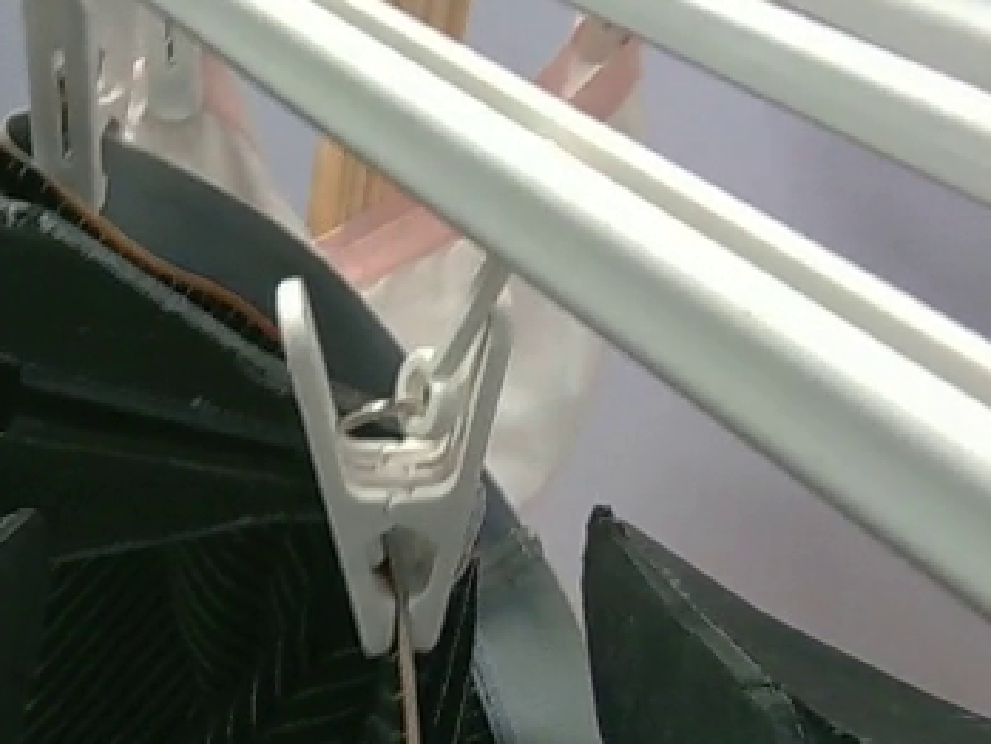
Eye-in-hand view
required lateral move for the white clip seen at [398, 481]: Right
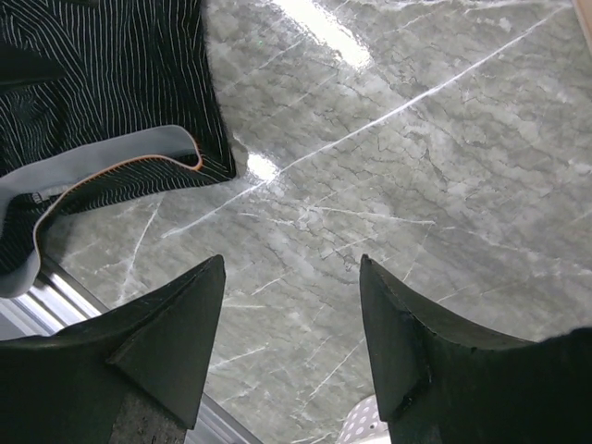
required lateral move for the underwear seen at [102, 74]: Left
